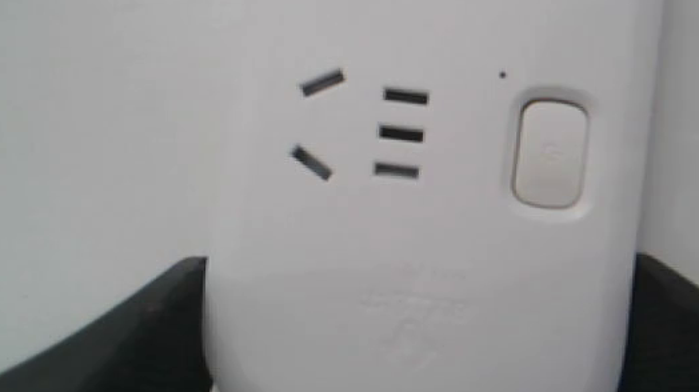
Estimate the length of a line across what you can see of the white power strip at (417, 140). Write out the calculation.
Real span ≈ 7.1 cm
Edge pixels: (236, 120), (643, 166)
Apparent span = √((643 − 236)² + (166 − 120)²) = 410 px
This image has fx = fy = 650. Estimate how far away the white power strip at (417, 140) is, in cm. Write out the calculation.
Depth = focal length × real span / apparent span = 650 × 7.1 / 410 = 11.3 cm
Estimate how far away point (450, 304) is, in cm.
10.9
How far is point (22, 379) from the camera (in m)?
0.080
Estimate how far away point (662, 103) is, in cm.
14.3
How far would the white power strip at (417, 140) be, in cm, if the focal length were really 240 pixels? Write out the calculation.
Depth = focal length × real span / apparent span = 240 × 7.1 / 410 = 4.2 cm
